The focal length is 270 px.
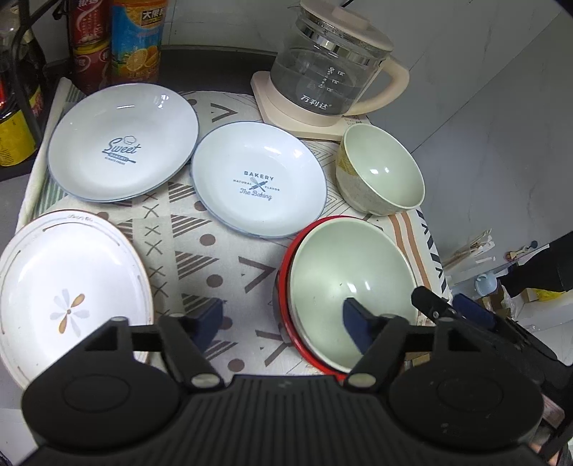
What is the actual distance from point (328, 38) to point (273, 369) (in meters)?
0.391

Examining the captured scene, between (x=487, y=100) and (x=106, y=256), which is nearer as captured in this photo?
(x=106, y=256)

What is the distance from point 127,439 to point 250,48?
532 mm

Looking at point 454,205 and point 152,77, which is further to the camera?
point 454,205

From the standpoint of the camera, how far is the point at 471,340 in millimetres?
73

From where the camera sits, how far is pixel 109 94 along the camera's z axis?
0.266m

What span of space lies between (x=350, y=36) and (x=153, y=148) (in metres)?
0.284

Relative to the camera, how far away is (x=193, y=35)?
0.332m

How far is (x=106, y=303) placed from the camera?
21.1 centimetres

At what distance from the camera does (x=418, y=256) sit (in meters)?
0.400

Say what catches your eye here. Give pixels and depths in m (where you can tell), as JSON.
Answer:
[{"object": "small green bowl", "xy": [383, 172], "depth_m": 0.404}, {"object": "large green bowl", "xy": [344, 283], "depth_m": 0.293}, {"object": "patterned cloth", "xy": [201, 258], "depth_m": 0.272}, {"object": "glass kettle", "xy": [322, 72]}, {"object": "flower plate", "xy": [68, 287], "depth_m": 0.199}, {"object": "dark rack", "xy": [22, 90]}]

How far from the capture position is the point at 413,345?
83 mm

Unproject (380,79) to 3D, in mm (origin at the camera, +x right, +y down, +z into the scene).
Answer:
(242, -398, 547)

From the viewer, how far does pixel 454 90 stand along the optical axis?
62.6 cm

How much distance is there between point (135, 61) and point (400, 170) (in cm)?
43.1

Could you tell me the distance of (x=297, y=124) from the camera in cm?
37.5

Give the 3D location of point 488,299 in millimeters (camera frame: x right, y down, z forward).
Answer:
(1024, 300, 1015)

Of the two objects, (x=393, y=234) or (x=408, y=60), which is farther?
(x=408, y=60)
